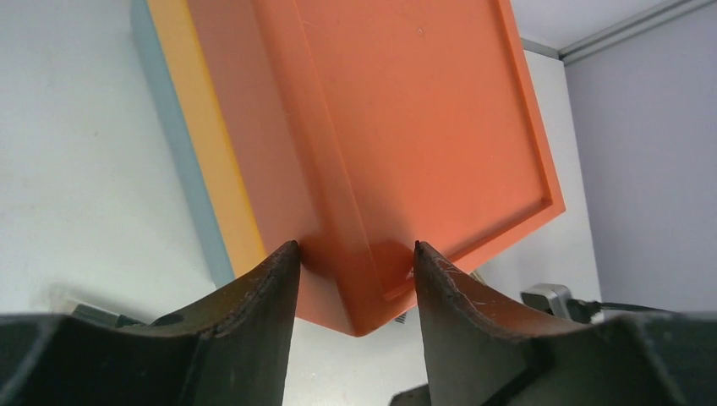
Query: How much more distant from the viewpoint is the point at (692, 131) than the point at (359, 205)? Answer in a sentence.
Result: The point at (692, 131) is farther from the camera than the point at (359, 205) by 18.5 inches.
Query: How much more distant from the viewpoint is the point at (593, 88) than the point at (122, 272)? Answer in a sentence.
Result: The point at (593, 88) is farther from the camera than the point at (122, 272) by 17.6 inches.
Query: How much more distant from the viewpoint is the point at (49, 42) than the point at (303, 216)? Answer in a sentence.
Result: The point at (49, 42) is farther from the camera than the point at (303, 216) by 5.0 inches.
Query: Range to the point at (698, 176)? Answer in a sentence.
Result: The range from the camera to the point at (698, 176) is 23.9 inches.
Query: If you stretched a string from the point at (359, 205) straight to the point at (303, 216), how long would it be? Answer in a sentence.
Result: The point at (303, 216) lies at a distance from the point at (359, 205) of about 0.9 inches.
